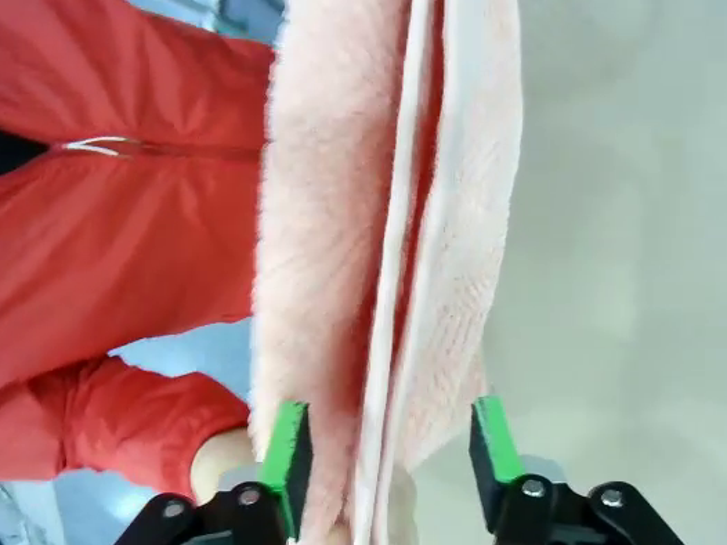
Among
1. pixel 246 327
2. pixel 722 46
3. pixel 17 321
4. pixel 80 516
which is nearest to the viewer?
pixel 17 321

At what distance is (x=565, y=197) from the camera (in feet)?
1.709

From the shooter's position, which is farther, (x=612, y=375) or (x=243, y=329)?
(x=243, y=329)

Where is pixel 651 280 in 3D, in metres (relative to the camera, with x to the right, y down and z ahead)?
(0.311, 0.006, 0.481)

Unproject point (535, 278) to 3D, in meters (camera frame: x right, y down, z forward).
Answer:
(0.193, 0.006, 0.541)

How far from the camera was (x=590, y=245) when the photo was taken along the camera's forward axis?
1.676 ft

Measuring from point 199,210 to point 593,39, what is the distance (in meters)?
0.472

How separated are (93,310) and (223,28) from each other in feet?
5.807

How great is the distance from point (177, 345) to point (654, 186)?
6.554 ft

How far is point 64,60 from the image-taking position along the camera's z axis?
1.121 feet

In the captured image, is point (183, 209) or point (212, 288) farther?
point (212, 288)

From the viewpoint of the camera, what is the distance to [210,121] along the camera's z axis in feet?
1.561

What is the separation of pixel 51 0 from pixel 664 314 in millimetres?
673

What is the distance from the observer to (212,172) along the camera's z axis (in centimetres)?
48.9

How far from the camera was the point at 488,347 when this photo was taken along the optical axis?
1.868ft

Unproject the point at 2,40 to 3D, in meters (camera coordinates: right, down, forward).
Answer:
(-0.296, -0.189, 0.300)

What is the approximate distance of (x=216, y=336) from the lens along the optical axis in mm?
1961

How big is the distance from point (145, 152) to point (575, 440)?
1.810 feet

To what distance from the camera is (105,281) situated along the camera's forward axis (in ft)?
1.366

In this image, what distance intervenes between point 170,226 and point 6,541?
16.690ft

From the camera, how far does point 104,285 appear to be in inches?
16.39

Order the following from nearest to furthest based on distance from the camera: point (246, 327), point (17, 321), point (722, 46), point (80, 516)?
point (17, 321) < point (722, 46) < point (246, 327) < point (80, 516)

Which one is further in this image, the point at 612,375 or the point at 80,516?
the point at 80,516
